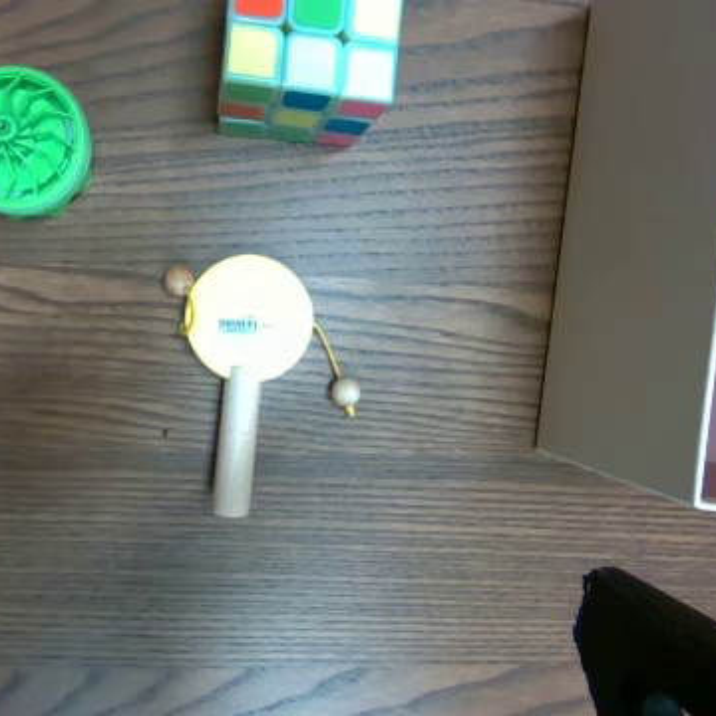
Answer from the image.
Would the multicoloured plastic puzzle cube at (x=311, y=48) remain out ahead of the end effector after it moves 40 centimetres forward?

No.

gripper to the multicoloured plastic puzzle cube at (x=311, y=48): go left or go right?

Right, I think.

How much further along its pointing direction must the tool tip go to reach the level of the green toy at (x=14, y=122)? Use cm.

About 16.8 centimetres.

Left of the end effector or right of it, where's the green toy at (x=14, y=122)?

The green toy at (x=14, y=122)? left.

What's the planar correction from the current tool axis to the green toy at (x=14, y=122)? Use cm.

Go 8.8 centimetres to the left and 4.8 centimetres up.

